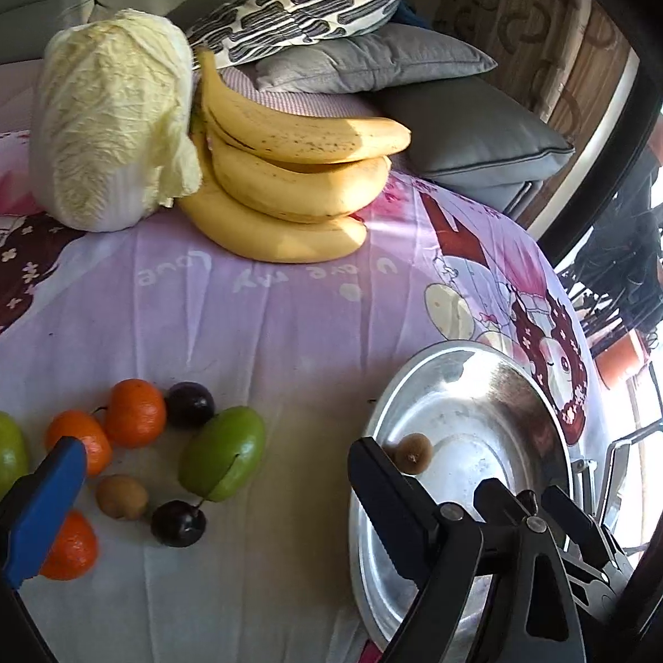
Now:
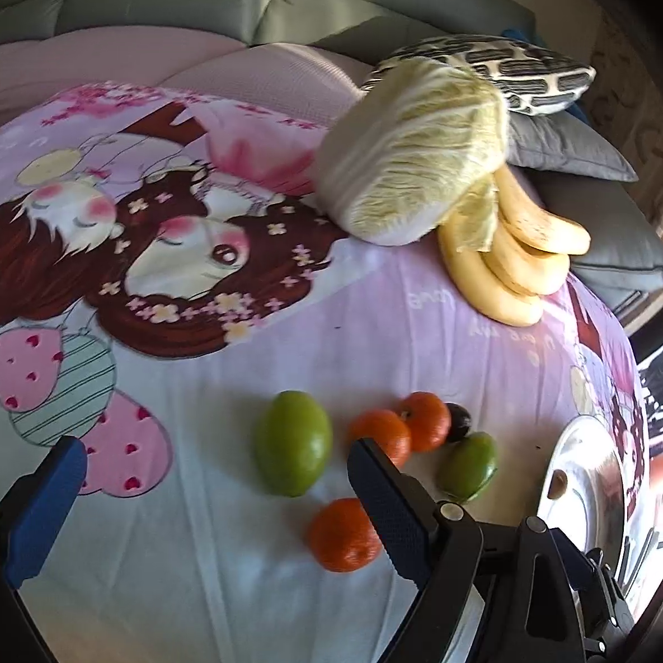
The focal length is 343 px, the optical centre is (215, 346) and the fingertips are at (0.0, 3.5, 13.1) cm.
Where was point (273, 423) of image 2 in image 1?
out of view
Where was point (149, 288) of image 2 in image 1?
out of view
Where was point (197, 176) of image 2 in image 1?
out of view
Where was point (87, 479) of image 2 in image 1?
out of view
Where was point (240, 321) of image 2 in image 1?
out of view
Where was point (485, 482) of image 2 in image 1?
[235, 469]
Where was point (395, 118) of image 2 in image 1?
[42, 107]
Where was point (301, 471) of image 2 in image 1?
out of view
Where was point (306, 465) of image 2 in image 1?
out of view
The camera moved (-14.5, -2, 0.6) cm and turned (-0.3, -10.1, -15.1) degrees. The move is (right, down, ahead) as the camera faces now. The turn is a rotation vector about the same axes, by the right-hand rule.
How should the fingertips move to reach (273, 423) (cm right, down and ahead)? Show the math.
Same point in image 1: out of view, so can't triangulate
Depth by eye ≈ 16.2 cm
Right of the camera = (x - centre x) * depth / focal length = (273 - 215) * 16.2 / 343 = 2.7 cm
Down from the camera = (y - centre y) * depth / focal length = (423 - 346) * 16.2 / 343 = 3.6 cm
From the fingertips = (right, down, depth) - fingertips = (2.7, 3.6, 16.2) - (0.0, 3.5, 13.1) = (2.7, 0.1, 3.1) cm
If I closed now, would that point be between the fingertips? no
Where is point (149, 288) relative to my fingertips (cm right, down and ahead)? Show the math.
Same point in image 1: out of view, so can't triangulate
Depth by eye ≈ 22.5 cm
Right of the camera = (x - centre x) * depth / focal length = (149 - 215) * 22.5 / 343 = -4.3 cm
Down from the camera = (y - centre y) * depth / focal length = (288 - 346) * 22.5 / 343 = -3.8 cm
From the fingertips = (right, down, depth) - fingertips = (-4.3, -3.8, 22.5) - (0.0, 3.5, 13.1) = (-4.3, -7.3, 9.4) cm
If I closed now, would that point be between the fingertips? no
